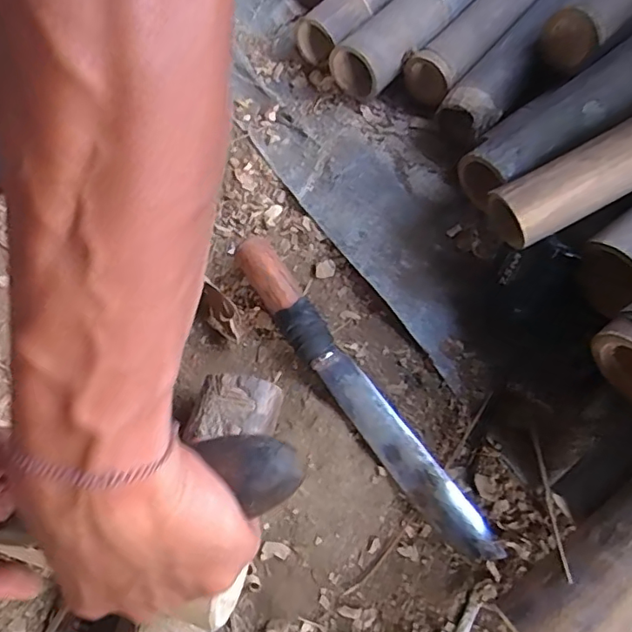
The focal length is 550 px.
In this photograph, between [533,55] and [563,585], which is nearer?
[563,585]

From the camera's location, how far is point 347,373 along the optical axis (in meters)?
0.498

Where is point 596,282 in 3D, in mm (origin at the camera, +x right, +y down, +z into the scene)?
(224, -27, 443)

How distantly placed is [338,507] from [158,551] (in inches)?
10.74

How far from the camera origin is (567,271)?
18.00 inches

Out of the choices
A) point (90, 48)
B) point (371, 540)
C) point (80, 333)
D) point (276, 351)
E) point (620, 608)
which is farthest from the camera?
point (276, 351)

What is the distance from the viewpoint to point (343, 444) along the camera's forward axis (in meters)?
0.476

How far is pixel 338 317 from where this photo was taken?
536mm

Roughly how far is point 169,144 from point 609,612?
1.147 feet

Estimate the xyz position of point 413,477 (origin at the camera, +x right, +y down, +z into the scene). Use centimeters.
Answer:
(8.2, 13.4, 46.2)

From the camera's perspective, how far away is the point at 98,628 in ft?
1.407

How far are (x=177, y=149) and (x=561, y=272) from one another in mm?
390

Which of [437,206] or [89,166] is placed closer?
[89,166]

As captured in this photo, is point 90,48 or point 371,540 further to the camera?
point 371,540

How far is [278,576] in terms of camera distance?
444mm

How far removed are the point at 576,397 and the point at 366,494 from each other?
0.209 m

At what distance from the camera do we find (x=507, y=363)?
0.525m

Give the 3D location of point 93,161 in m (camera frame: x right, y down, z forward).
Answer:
(-0.060, -0.042, 0.150)

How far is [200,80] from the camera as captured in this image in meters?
0.155

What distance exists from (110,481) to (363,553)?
1.054 ft

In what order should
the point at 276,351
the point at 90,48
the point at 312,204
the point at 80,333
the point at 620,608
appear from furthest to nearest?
1. the point at 312,204
2. the point at 276,351
3. the point at 620,608
4. the point at 80,333
5. the point at 90,48

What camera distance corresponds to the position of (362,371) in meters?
0.502

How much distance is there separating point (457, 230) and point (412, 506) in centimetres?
27.6
